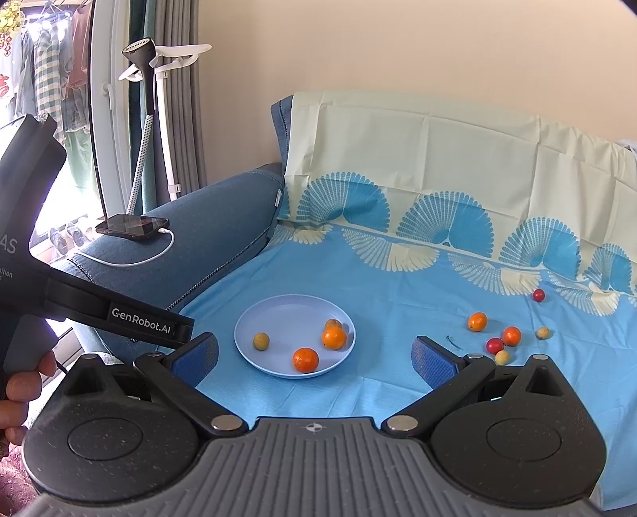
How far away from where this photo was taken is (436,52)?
0.660 meters

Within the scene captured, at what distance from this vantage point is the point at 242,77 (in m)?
0.943

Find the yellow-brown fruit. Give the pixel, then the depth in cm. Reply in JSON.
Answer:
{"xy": [333, 323], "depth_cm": 49.6}

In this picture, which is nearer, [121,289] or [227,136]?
[121,289]

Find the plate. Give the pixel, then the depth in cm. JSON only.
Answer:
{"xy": [255, 318], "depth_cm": 51.8}

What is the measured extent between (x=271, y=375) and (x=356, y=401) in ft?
0.427

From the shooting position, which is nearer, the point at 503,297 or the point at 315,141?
the point at 503,297

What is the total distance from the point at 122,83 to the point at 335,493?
1.329 metres

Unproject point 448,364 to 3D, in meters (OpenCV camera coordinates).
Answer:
(0.047, 0.035, 0.095)

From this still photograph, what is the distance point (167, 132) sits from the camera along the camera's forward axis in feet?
2.712

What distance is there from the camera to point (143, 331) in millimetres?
149

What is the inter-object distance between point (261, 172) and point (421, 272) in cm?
56.7

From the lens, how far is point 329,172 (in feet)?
2.630

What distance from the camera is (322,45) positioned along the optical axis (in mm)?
788

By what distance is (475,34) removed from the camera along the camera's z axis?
0.580 metres

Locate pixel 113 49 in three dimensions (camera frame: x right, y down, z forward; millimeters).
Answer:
(-800, -862, 729)

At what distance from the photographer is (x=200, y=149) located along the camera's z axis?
3.686 ft

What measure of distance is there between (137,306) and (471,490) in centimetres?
16.9

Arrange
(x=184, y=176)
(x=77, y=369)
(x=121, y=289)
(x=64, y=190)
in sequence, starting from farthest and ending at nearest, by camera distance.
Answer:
(x=64, y=190), (x=184, y=176), (x=121, y=289), (x=77, y=369)
